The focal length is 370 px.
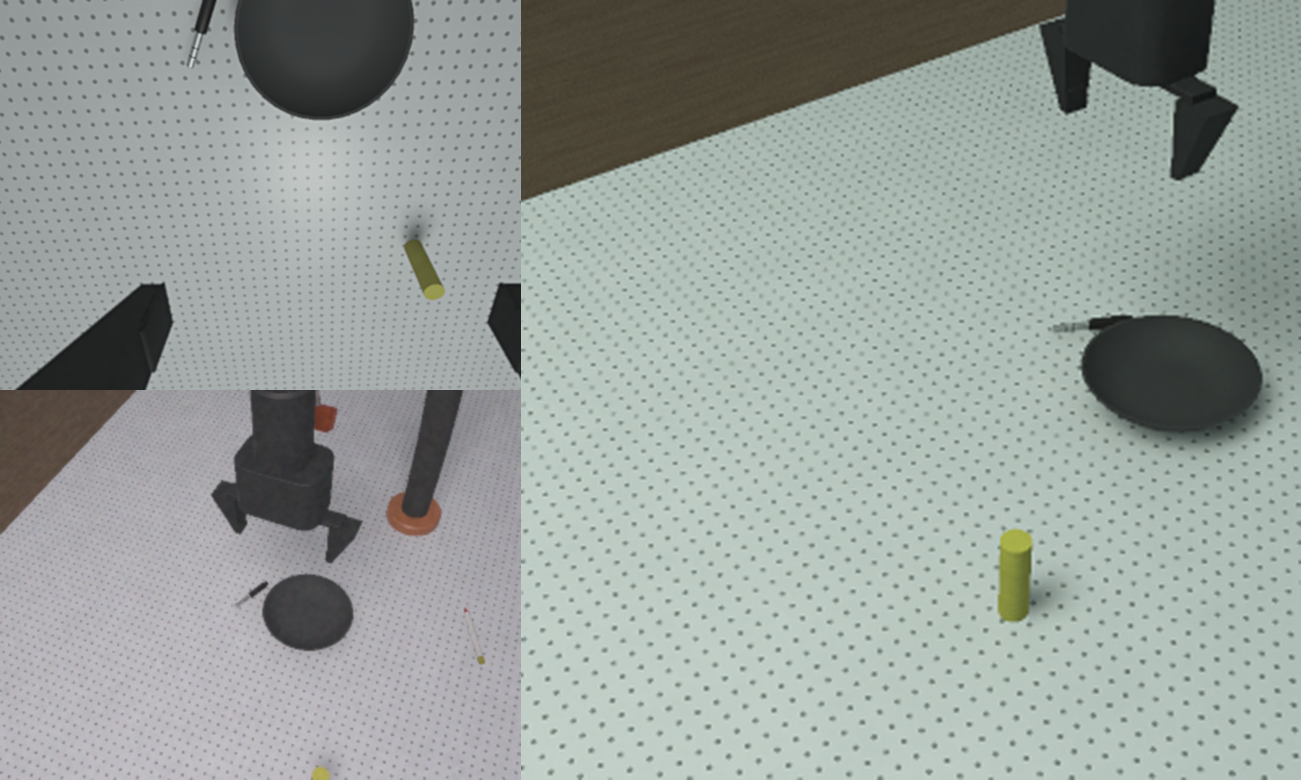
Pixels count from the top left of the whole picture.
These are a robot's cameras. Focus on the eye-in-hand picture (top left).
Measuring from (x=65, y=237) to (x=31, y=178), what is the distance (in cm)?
7.2

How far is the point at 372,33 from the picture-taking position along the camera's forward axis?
0.274m

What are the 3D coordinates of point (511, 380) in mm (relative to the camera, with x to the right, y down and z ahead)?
(348, 258, 502)

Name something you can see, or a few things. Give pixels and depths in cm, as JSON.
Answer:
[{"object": "bowl", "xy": [324, 24], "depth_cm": 27.5}, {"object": "plug", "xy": [203, 21], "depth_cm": 27.5}, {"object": "cylinder", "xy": [423, 270], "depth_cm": 34.7}]

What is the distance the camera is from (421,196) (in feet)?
1.170

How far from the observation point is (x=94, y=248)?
415 mm

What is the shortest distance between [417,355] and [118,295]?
0.381 metres

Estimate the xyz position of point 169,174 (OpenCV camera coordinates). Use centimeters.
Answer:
(-8.6, -2.0, 36.1)

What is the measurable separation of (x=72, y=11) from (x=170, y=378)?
45.7 cm

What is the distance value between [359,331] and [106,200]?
0.331 meters

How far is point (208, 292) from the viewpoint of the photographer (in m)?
0.441

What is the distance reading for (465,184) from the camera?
1.134 feet

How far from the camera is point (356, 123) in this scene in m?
0.320

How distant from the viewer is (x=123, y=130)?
1.115 feet

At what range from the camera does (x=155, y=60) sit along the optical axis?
0.998 feet
